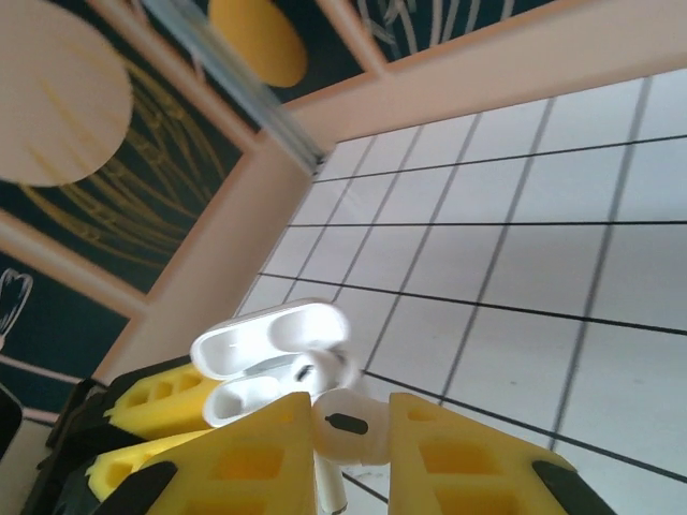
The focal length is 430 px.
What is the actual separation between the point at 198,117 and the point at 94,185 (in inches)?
8.11

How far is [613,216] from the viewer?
0.390 metres

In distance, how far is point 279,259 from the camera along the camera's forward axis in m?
0.710

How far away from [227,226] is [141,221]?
0.147 metres

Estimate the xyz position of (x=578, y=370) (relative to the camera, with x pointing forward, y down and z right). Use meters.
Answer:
(0.334, 0.086, 0.187)

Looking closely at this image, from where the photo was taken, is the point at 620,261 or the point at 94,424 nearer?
the point at 94,424

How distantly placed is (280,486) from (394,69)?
64.2cm

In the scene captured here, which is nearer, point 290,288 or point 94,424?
point 94,424

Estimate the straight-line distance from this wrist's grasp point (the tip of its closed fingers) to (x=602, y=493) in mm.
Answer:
284

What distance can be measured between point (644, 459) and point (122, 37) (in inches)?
31.40

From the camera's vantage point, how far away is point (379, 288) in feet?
1.724

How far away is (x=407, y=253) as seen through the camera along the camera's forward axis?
53.0 cm

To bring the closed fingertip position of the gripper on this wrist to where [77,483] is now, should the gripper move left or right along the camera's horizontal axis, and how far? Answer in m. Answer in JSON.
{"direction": "left", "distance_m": 0.096}

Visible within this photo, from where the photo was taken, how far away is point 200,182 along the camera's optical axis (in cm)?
73.1

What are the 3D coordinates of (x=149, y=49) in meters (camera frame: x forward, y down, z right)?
(0.663, -0.335, -0.305)

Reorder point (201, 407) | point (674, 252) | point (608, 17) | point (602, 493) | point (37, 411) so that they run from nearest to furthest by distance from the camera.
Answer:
point (201, 407), point (602, 493), point (674, 252), point (608, 17), point (37, 411)

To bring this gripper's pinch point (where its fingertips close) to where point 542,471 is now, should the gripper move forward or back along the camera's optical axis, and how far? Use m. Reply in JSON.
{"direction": "back", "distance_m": 0.033}

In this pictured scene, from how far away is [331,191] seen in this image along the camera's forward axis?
0.730 m

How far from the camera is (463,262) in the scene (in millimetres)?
468

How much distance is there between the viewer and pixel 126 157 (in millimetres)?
648

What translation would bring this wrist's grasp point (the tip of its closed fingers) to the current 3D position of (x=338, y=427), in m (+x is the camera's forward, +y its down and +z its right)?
(-0.004, 0.000, -0.003)

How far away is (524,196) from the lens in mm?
467

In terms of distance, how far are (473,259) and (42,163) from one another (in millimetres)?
581

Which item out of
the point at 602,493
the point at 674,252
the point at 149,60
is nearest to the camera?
the point at 602,493

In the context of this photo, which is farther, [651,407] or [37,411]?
[37,411]

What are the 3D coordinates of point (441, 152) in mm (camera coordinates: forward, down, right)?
(604, -156, 141)
